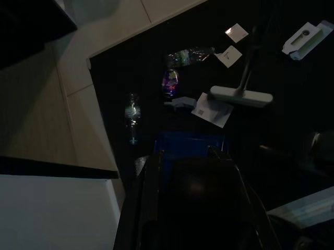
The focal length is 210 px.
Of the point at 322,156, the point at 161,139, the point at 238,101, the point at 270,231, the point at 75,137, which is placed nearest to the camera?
the point at 270,231

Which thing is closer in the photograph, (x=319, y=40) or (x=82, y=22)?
(x=319, y=40)

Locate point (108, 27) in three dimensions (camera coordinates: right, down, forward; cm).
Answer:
(-25.9, -44.0, 94.2)

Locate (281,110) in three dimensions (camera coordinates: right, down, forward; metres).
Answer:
(0.368, -0.049, 0.680)

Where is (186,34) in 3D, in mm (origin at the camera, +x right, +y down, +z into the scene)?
(78, -356, 828)

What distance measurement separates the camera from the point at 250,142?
0.673 m

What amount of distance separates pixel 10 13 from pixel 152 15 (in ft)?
1.817

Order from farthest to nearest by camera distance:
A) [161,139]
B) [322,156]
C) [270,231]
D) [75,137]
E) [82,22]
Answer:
[82,22] > [75,137] > [161,139] > [322,156] > [270,231]

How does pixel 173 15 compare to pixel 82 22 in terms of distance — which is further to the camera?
pixel 82 22

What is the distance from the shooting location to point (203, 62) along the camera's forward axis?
778mm

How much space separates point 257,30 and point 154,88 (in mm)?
495

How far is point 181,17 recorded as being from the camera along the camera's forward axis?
33.78 inches

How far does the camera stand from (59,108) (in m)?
0.891

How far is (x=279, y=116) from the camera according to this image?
2.218 feet

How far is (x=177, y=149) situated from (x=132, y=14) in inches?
25.06

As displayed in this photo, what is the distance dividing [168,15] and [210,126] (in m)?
0.510

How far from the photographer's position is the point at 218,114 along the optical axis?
2.342 feet

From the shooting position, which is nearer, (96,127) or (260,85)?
(260,85)

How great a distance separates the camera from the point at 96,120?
32.67 inches

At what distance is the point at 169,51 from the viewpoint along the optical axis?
2.707ft

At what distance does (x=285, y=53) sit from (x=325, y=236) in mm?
559

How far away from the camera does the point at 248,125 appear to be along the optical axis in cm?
68.8

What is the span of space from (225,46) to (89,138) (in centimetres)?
61.4
